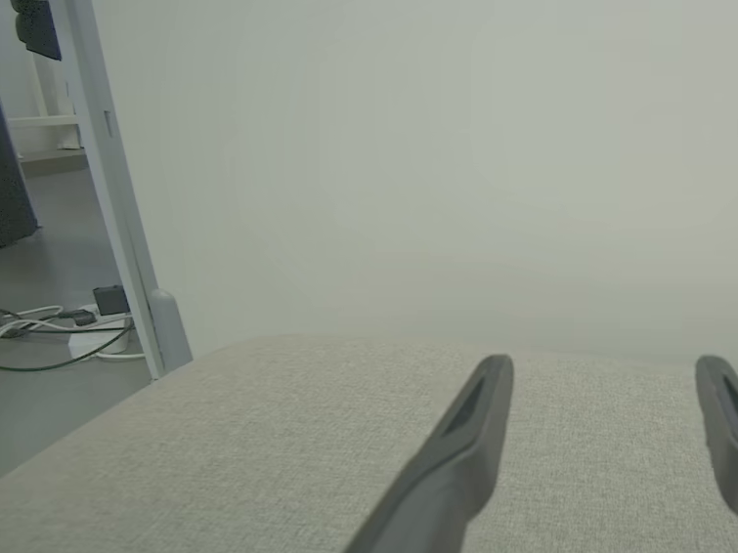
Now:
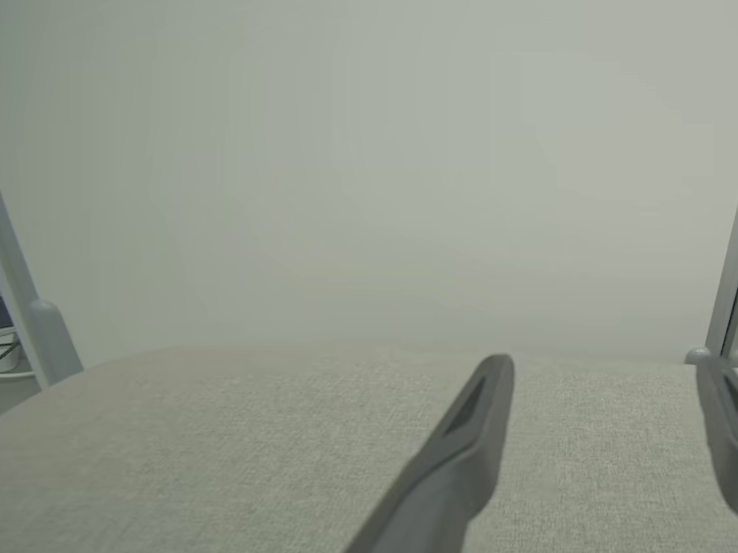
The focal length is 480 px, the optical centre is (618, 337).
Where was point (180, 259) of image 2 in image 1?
[286, 257]
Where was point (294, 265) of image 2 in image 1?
[385, 265]
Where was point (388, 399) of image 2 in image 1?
hidden
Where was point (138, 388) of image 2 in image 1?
[270, 365]
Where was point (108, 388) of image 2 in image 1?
[244, 364]
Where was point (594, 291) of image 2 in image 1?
[656, 299]
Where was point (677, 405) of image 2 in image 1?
out of view
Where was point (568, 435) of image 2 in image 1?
[643, 426]
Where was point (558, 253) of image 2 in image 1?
[624, 262]
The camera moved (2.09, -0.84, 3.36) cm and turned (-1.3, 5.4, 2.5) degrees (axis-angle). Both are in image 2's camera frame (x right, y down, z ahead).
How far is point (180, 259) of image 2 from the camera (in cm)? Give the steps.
Same point in image 1: (286, 257)
Lens distortion: too large to triangulate
Depth by eye ~ 63.2 cm
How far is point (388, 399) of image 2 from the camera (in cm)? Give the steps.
Same point in image 1: hidden, so can't triangulate
Depth by eye ~ 34.0 cm
